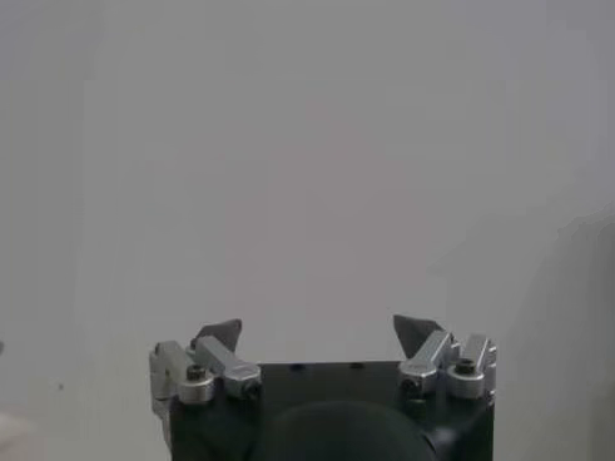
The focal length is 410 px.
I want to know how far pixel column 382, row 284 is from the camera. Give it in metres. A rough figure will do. around 0.54 metres
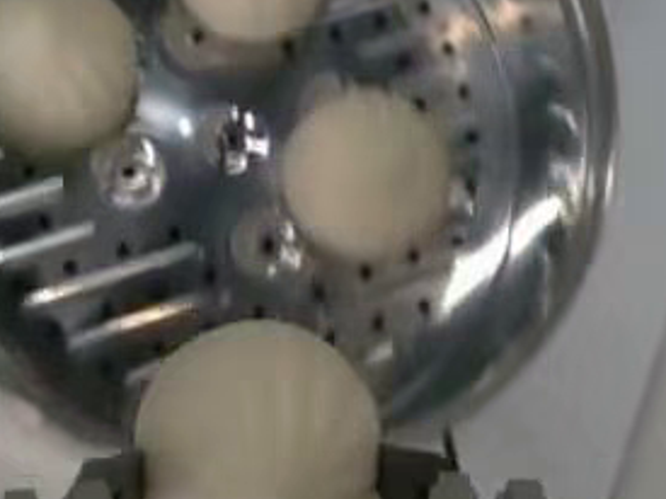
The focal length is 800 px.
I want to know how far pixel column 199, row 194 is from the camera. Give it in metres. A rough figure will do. around 0.36 metres
